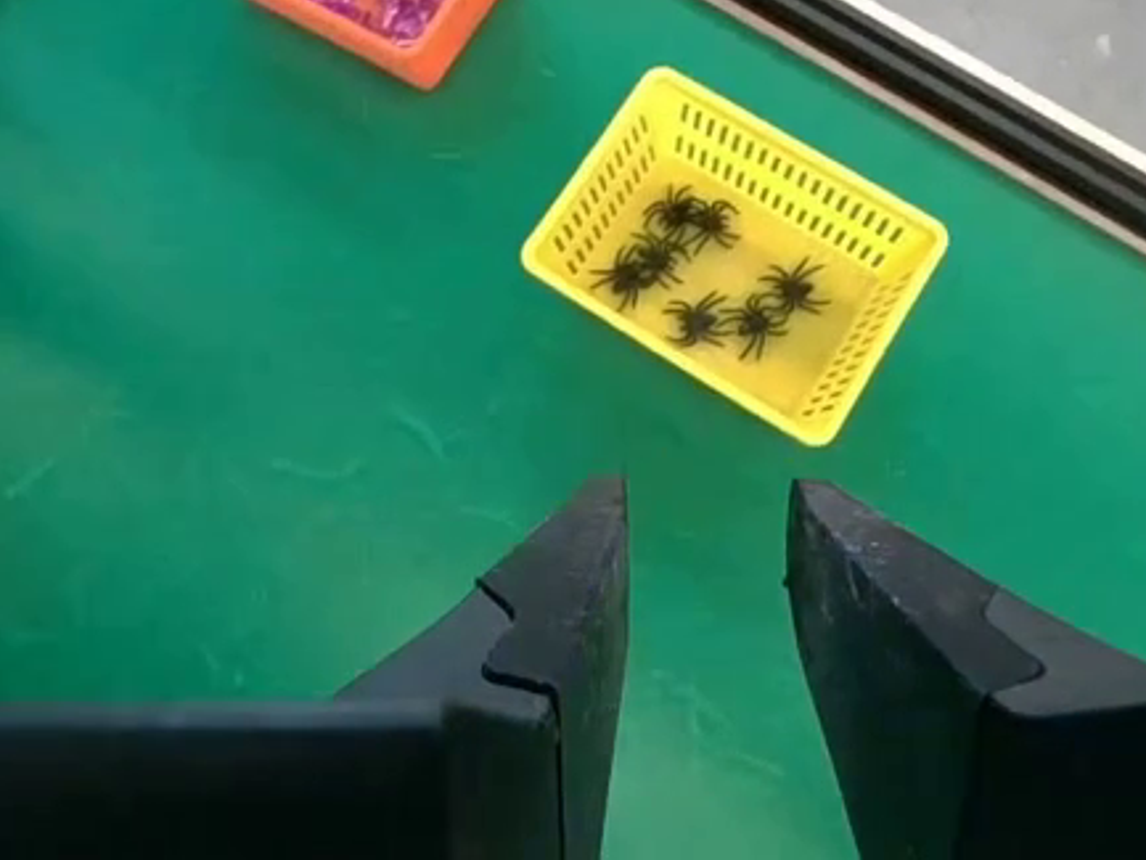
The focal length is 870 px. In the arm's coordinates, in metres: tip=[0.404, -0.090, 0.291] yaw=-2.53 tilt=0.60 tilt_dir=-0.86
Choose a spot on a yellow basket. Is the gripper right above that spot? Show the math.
Yellow basket: at (737, 255)
Going straight down, the gripper lands at: (714, 570)
Gap right in the image ≈ 0.013 m
Gap up in the image ≈ 0.151 m
Image right, in the arm's axes = (cos(yaw), sin(yaw)) = (cos(-2.53), sin(-2.53)) = (-0.819, -0.574)
Image up, in the arm's axes = (-sin(yaw), cos(yaw)) = (0.574, -0.819)
Move = gap right × image right + gap up × image up = 0.013 × (-0.819, -0.574) + 0.151 × (0.574, -0.819) = (0.076, -0.131) m
Target = tip + move = (0.404, -0.090) + (0.076, -0.131) = (0.480, -0.221) m
Length of the move = √(0.076² + (-0.131)²) = 0.151 m
Lined up (within 0.02 m)? 0.151 ≥ 0.02, so no
